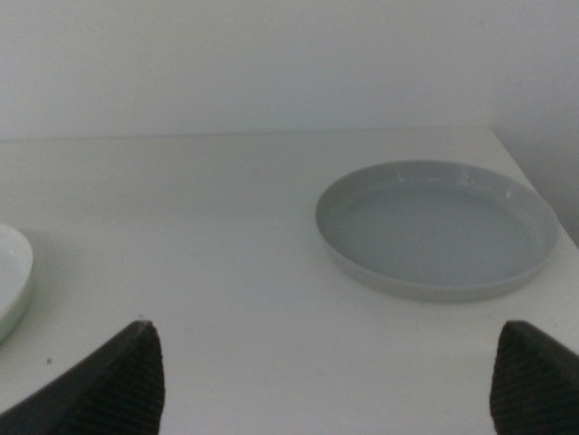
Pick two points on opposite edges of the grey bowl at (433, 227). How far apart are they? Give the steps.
Actual span ≈ 17.9 cm
Edge pixels: (319, 231), (559, 231)
Span in the image = 559 − 319 = 240 px
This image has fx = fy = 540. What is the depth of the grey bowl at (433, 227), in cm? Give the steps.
Depth = focal length × actual span ÷ span in the image = 540 × 17.9 ÷ 240 = 40.3 cm
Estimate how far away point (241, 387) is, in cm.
31.6
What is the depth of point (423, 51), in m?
0.58
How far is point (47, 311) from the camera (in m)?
0.37
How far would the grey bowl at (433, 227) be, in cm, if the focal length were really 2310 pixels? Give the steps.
Depth = focal length × actual span ÷ span in the image = 2310 × 17.9 ÷ 240 = 172.3 cm
